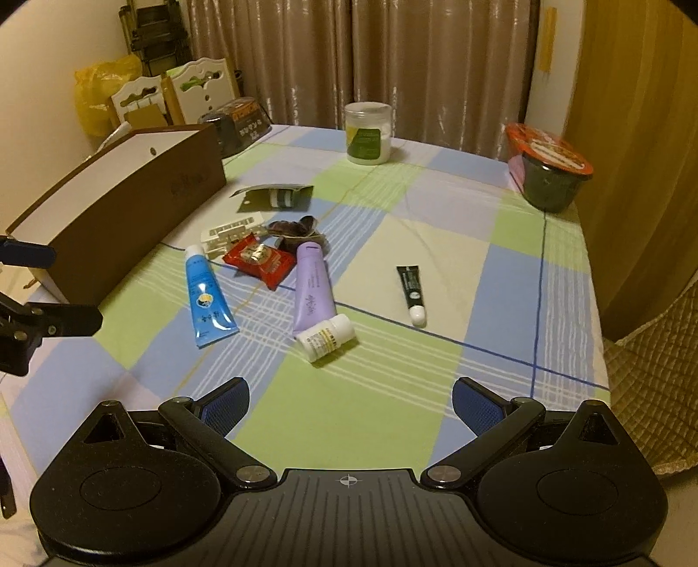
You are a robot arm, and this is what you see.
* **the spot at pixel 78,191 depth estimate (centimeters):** 43.5
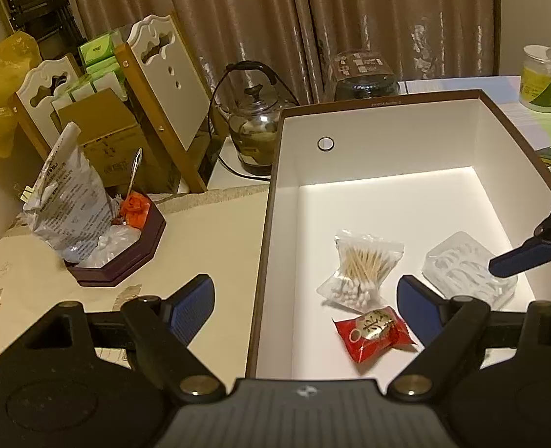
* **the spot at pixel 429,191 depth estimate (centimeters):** 42.9
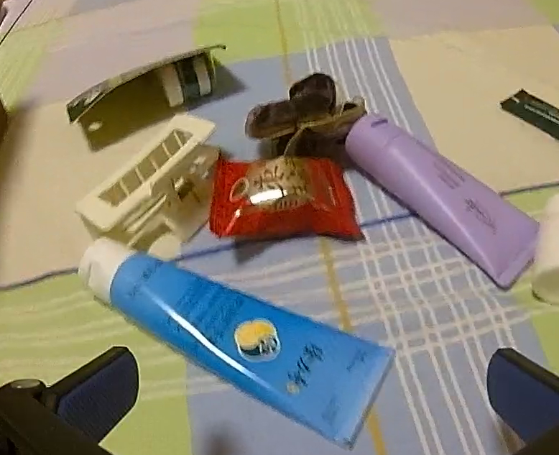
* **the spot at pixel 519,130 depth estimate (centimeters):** 30.0
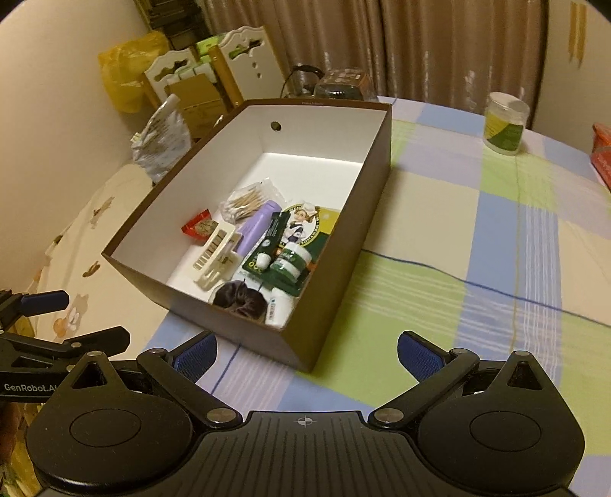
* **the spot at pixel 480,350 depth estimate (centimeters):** 25.4
